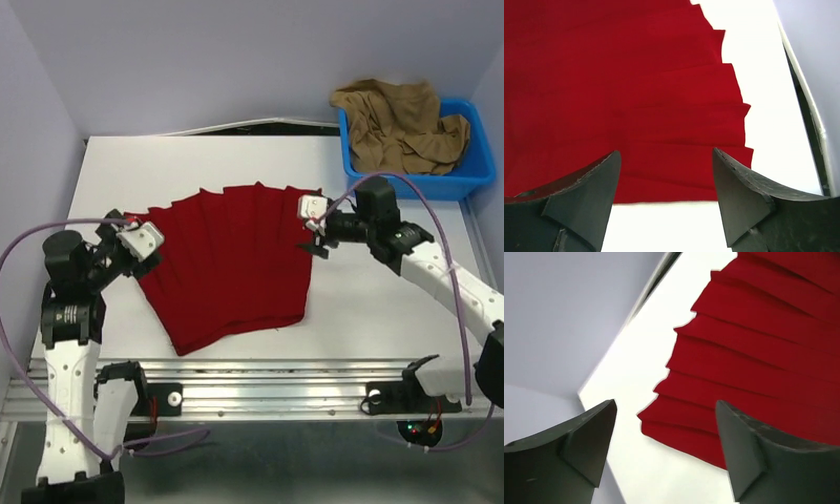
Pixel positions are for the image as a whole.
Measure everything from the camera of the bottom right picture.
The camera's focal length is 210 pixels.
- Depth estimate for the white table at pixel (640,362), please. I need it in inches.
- 21.0 inches
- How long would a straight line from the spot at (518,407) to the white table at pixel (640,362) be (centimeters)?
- 32.9 centimeters
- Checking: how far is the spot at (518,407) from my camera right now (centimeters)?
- 51.6 centimeters
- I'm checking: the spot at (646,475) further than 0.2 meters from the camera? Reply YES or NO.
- YES
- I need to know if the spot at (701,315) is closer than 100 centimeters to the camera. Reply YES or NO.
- YES
